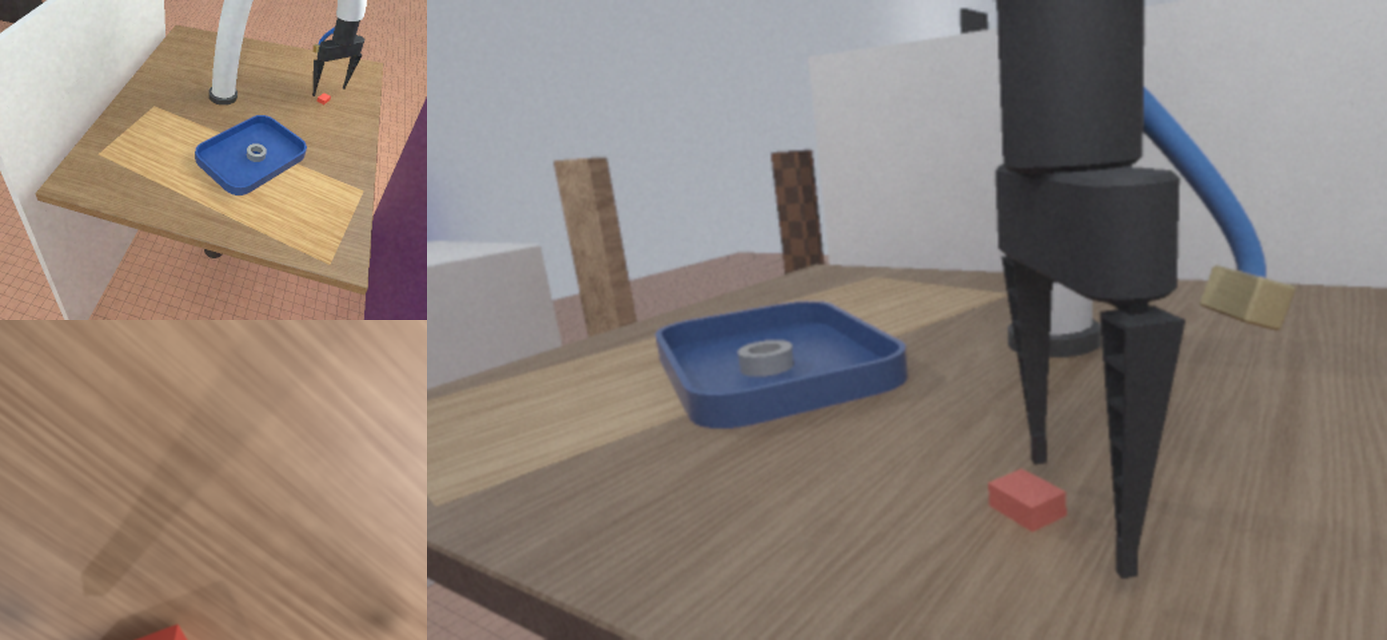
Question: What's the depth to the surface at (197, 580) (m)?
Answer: 0.123 m

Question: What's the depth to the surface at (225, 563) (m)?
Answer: 0.121 m

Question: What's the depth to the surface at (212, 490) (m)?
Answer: 0.114 m

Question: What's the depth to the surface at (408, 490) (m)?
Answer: 0.111 m

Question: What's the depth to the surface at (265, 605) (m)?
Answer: 0.125 m

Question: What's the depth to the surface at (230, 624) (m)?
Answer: 0.128 m

